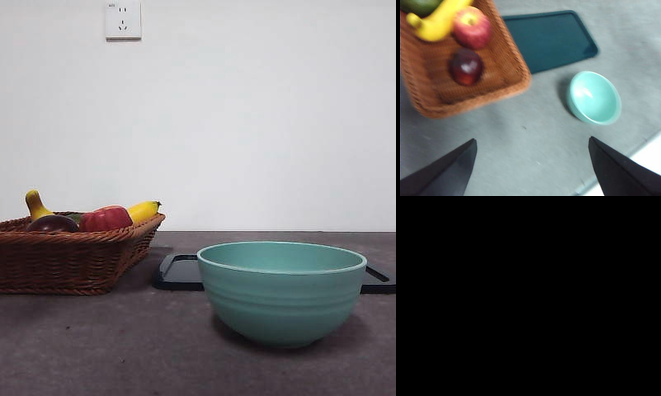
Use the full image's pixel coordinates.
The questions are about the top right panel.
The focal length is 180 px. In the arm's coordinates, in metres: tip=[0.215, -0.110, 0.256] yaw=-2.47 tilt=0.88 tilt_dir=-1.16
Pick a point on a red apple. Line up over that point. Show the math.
Red apple: at (472, 28)
Where the gripper would land: (495, 175)
Offset right in the image ≈ -0.072 m
Offset up in the image ≈ 0.239 m
Image right, in the arm's axes = (cos(yaw), sin(yaw)) = (cos(-2.47), sin(-2.47)) = (-0.783, -0.622)
Image up, in the arm's axes = (-sin(yaw), cos(yaw)) = (0.622, -0.783)
Move = offset right · image right + offset up · image up = -0.072 · (-0.783, -0.622) + 0.239 · (0.622, -0.783) = (0.205, -0.142) m
New position = tip + move = (0.215, -0.110) + (0.205, -0.142) = (0.420, -0.252) m
Length of the move = √(0.205² + (-0.142)²) = 0.249 m
Already lined up (within 0.02 m)? 0.249 ≥ 0.02, so no
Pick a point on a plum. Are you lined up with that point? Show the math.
Plum: at (466, 66)
Where the gripper would land: (495, 175)
Offset right in the image ≈ -0.071 m
Offset up in the image ≈ 0.160 m
Image right, in the arm's axes = (cos(yaw), sin(yaw)) = (cos(-2.47), sin(-2.47)) = (-0.783, -0.622)
Image up, in the arm's axes = (-sin(yaw), cos(yaw)) = (0.622, -0.783)
Move = offset right · image right + offset up · image up = -0.071 · (-0.783, -0.622) + 0.160 · (0.622, -0.783) = (0.155, -0.081) m
New position = tip + move = (0.215, -0.110) + (0.155, -0.081) = (0.370, -0.191) m
Length of the move = √(0.155² + (-0.081)²) = 0.175 m
Lined up (within 0.02 m)? 0.175 ≥ 0.02, so no
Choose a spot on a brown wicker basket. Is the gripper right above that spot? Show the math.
Brown wicker basket: at (510, 61)
Where the gripper would land: (495, 175)
Offset right in the image ≈ 0.006 m
Offset up in the image ≈ 0.206 m
Image right, in the arm's axes = (cos(yaw), sin(yaw)) = (cos(-2.47), sin(-2.47)) = (-0.783, -0.622)
Image up, in the arm's axes = (-sin(yaw), cos(yaw)) = (0.622, -0.783)
Move = offset right · image right + offset up · image up = 0.006 · (-0.783, -0.622) + 0.206 · (0.622, -0.783) = (0.123, -0.165) m
New position = tip + move = (0.215, -0.110) + (0.123, -0.165) = (0.338, -0.275) m
Length of the move = √(0.123² + (-0.165)²) = 0.206 m
Lined up (within 0.02 m)? 0.206 ≥ 0.02, so no
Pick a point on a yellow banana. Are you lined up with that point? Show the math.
Yellow banana: at (438, 21)
Where the gripper would land: (495, 175)
Offset right in the image ≈ -0.131 m
Offset up in the image ≈ 0.250 m
Image right, in the arm's axes = (cos(yaw), sin(yaw)) = (cos(-2.47), sin(-2.47)) = (-0.783, -0.622)
Image up, in the arm's axes = (-sin(yaw), cos(yaw)) = (0.622, -0.783)
Move = offset right · image right + offset up · image up = -0.131 · (-0.783, -0.622) + 0.250 · (0.622, -0.783) = (0.258, -0.114) m
New position = tip + move = (0.215, -0.110) + (0.258, -0.114) = (0.473, -0.224) m
Length of the move = √(0.258² + (-0.114)²) = 0.282 m
Lined up (within 0.02 m)? 0.282 ≥ 0.02, so no
